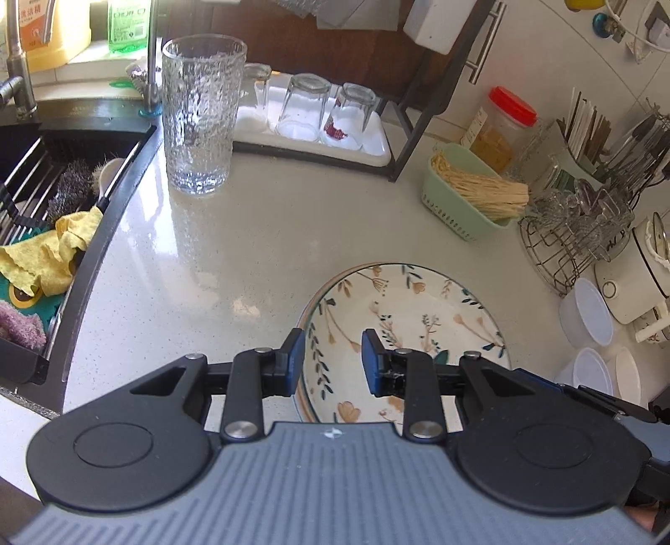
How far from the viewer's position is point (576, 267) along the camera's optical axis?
47.3 cm

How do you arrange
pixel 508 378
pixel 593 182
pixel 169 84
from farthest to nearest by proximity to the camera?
pixel 593 182, pixel 169 84, pixel 508 378

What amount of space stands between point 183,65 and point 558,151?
0.581 meters

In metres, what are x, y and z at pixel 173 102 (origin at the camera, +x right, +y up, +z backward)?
(-0.140, 0.140, -0.221)

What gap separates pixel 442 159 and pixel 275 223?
238mm

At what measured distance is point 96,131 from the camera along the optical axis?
32.6 cm

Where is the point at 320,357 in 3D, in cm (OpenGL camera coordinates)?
(-1.0, -6.9, -22.6)

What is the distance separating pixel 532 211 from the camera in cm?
46.0

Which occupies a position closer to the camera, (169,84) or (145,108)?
(169,84)

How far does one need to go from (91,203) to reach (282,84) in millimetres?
316

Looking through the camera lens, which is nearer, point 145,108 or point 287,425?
point 287,425

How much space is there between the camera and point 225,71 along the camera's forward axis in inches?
8.41

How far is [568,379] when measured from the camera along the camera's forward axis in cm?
28.1

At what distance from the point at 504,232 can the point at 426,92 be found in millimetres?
247

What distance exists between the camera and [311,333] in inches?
8.79

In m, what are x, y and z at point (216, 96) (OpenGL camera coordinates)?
(-0.101, 0.144, -0.230)

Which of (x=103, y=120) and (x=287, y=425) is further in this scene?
(x=103, y=120)

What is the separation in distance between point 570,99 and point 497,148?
9.13 inches

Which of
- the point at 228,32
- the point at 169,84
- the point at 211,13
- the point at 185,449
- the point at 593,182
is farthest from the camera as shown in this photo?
the point at 593,182

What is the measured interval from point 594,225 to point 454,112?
33.0 cm

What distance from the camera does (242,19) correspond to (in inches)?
11.24

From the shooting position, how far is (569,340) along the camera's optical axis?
0.366 m

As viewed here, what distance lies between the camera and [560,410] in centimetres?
5.6
